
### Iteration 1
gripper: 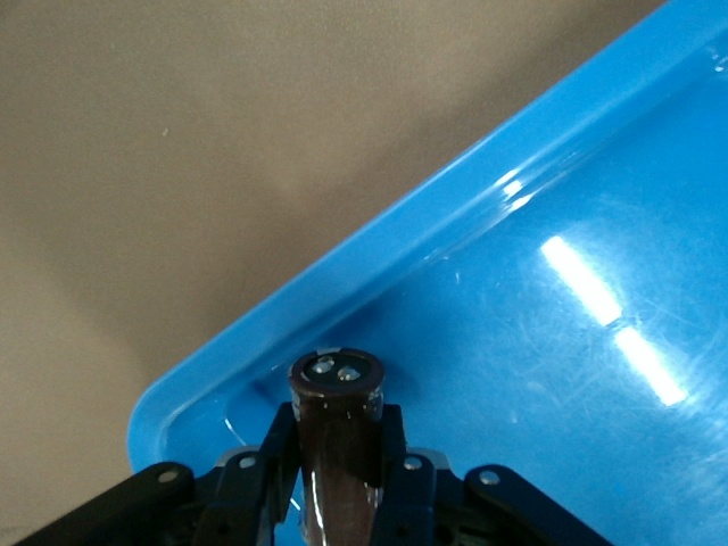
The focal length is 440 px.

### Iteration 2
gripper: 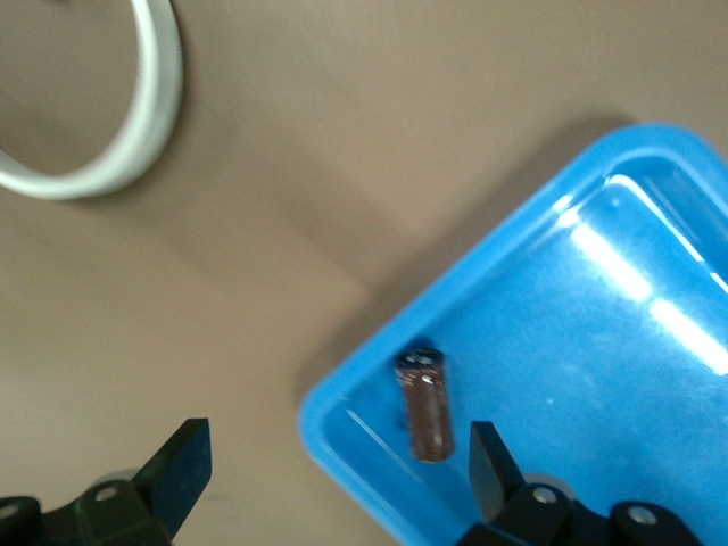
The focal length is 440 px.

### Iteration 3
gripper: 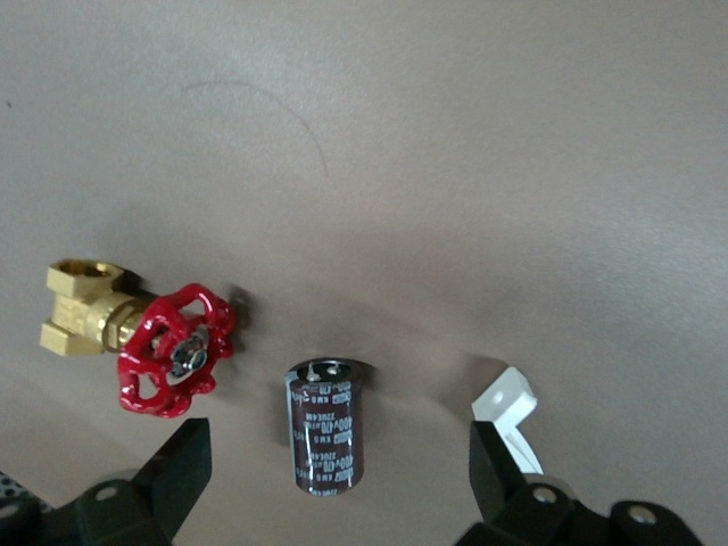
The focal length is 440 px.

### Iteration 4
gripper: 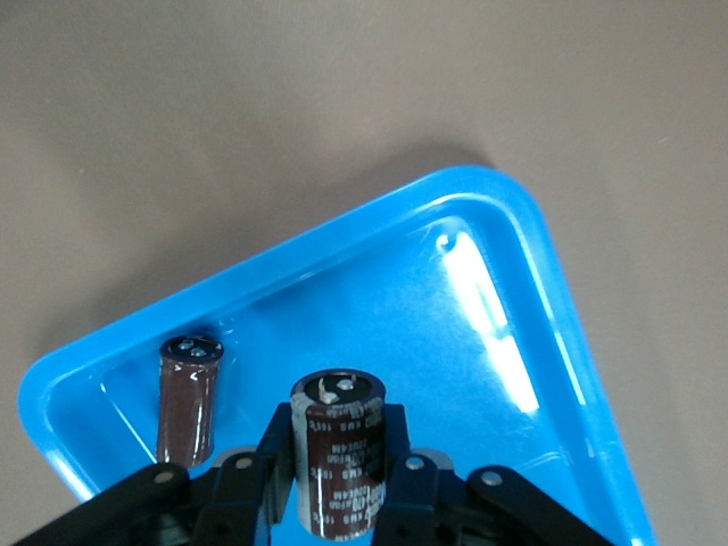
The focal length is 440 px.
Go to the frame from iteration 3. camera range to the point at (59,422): 207 mm
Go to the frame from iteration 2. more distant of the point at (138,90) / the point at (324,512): the point at (324,512)
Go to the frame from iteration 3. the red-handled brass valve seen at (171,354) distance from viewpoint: 151 mm
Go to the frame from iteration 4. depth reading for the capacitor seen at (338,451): 127 mm
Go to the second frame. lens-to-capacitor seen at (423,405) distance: 251 mm
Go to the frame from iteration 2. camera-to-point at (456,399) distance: 275 mm
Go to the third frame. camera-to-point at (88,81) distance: 173 mm
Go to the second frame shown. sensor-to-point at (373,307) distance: 271 mm
